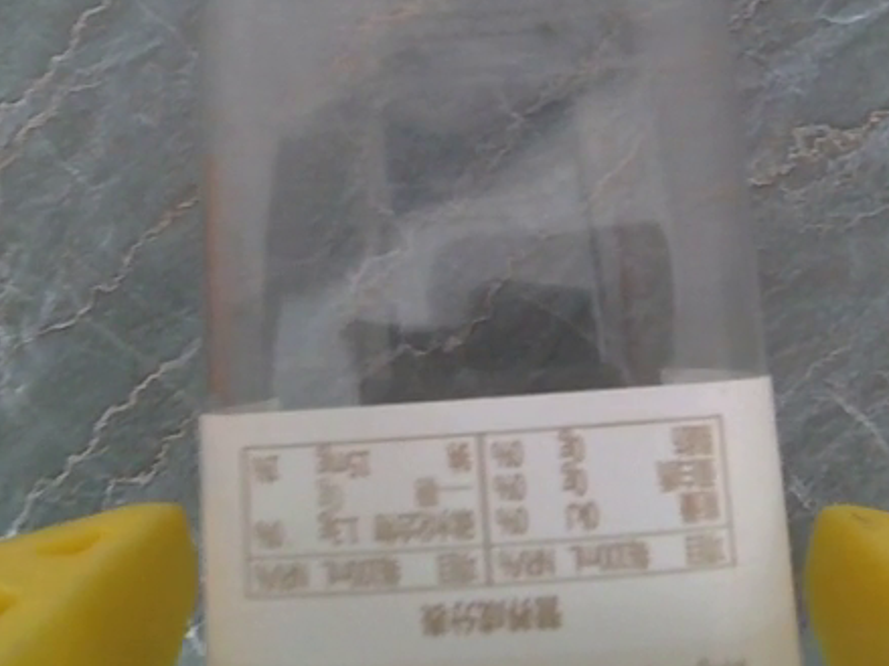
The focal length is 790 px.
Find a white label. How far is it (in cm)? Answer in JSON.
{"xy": [527, 565], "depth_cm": 5.5}
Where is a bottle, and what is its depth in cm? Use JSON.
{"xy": [478, 185], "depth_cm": 12.5}
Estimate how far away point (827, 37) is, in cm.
13.3
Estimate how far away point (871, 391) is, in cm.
12.4
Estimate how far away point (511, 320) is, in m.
0.12
